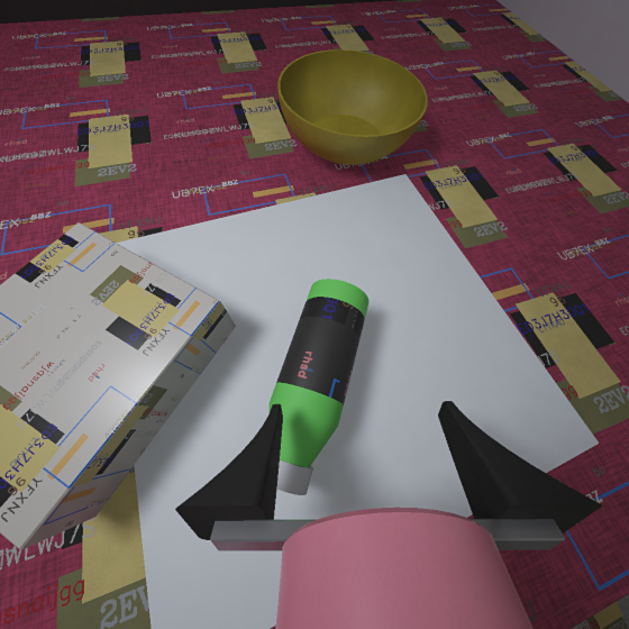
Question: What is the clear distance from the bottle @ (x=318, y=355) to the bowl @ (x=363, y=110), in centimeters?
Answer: 14.6 centimeters

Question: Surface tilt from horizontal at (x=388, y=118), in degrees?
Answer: 44 deg

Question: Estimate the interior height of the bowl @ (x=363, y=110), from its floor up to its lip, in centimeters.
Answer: 4.9 centimeters

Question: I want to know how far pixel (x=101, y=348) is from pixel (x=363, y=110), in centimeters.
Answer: 37.4 centimeters

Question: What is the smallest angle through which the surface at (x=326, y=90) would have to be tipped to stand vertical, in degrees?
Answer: 38 deg

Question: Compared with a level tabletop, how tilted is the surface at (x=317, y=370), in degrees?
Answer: 0 deg

